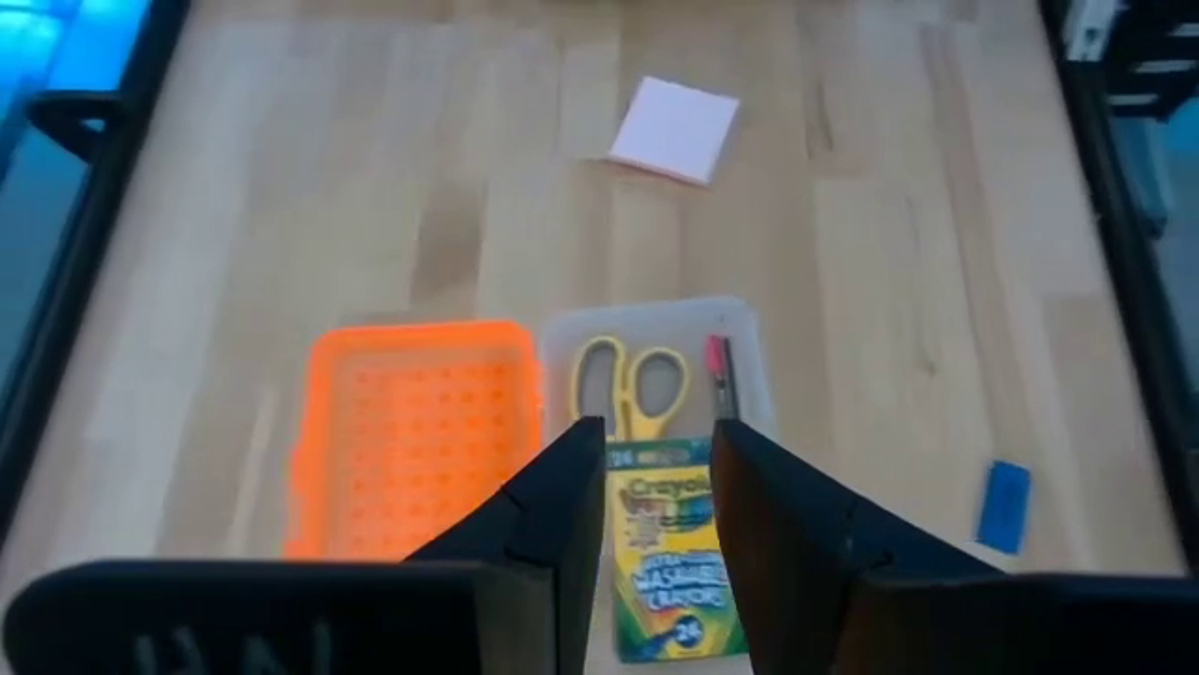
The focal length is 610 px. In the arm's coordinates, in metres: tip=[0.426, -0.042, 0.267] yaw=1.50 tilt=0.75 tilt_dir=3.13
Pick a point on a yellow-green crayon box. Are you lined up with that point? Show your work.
Yellow-green crayon box: at (669, 550)
Going straight down, the gripper lands at: (651, 550)
Error right in the image ≈ 0.010 m
Error up in the image ≈ 0.000 m
Image right, in the arm's axes = (cos(yaw), sin(yaw)) = (cos(1.50), sin(1.50)) = (0.071, 0.997)
Image up, in the arm's axes = (-sin(yaw), cos(yaw)) = (-0.997, 0.071)
Move = error right * image right + error up * image up = 0.010 * (0.071, 0.997) + 0.000 * (-0.997, 0.071) = (0.001, 0.010) m
Goal = tip + move = (0.426, -0.042) + (0.001, 0.010) = (0.427, -0.032) m
Length of the move = sqrt(0.001^2 + 0.010^2) = 0.010 m
Lined up (within 0.02 m)? 0.010 < 0.02, so yes
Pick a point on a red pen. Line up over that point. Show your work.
Red pen: at (718, 377)
Going straight down, the gripper lands at: (651, 550)
Error right in the image ≈ 0.045 m
Error up in the image ≈ 0.103 m
Image right, in the arm's axes = (cos(yaw), sin(yaw)) = (cos(1.50), sin(1.50)) = (0.071, 0.997)
Image up, in the arm's axes = (-sin(yaw), cos(yaw)) = (-0.997, 0.071)
Move = error right * image right + error up * image up = 0.045 * (0.071, 0.997) + 0.103 * (-0.997, 0.071) = (-0.099, 0.052) m
Goal = tip + move = (0.426, -0.042) + (-0.099, 0.052) = (0.327, 0.010) m
Length of the move = sqrt((-0.099)^2 + 0.052^2) = 0.112 m
Already lined up (within 0.02 m)? 0.112 >= 0.02, so no
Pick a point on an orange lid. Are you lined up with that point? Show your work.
Orange lid: at (407, 432)
Going straight down, the gripper lands at: (651, 550)
Error right in the image ≈ -0.149 m
Error up in the image ≈ 0.073 m
Image right, in the arm's axes = (cos(yaw), sin(yaw)) = (cos(1.50), sin(1.50)) = (0.071, 0.997)
Image up, in the arm's axes = (-sin(yaw), cos(yaw)) = (-0.997, 0.071)
Move = error right * image right + error up * image up = -0.149 * (0.071, 0.997) + 0.073 * (-0.997, 0.071) = (-0.083, -0.143) m
Goal = tip + move = (0.426, -0.042) + (-0.083, -0.143) = (0.343, -0.185) m
Length of the move = sqrt((-0.083)^2 + (-0.143)^2) = 0.165 m
Lined up (within 0.02 m)? 0.165 >= 0.02, so no
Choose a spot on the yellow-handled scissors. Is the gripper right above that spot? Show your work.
Yellow-handled scissors: at (630, 390)
Going straight down, the gripper lands at: (651, 550)
Error right in the image ≈ -0.010 m
Error up in the image ≈ 0.097 m
Image right, in the arm's axes = (cos(yaw), sin(yaw)) = (cos(1.50), sin(1.50)) = (0.071, 0.997)
Image up, in the arm's axes = (-sin(yaw), cos(yaw)) = (-0.997, 0.071)
Move = error right * image right + error up * image up = -0.010 * (0.071, 0.997) + 0.097 * (-0.997, 0.071) = (-0.097, -0.003) m
Goal = tip + move = (0.426, -0.042) + (-0.097, -0.003) = (0.329, -0.045) m
Length of the move = sqrt((-0.097)^2 + (-0.003)^2) = 0.097 m
Lined up (within 0.02 m)? 0.097 >= 0.02, so no
